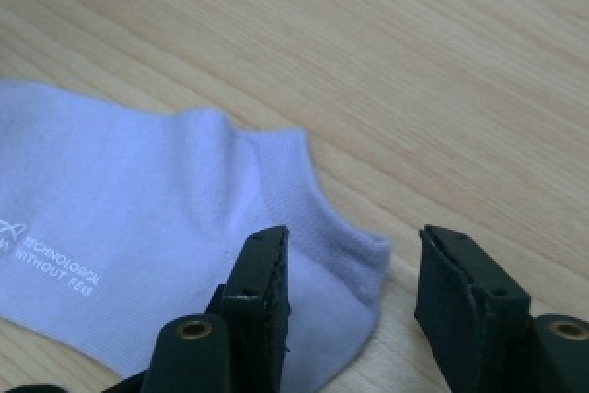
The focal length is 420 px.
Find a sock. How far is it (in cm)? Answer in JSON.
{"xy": [88, 203], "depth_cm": 13.8}
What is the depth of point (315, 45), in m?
0.166
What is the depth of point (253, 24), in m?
0.174
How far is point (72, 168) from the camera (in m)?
0.144
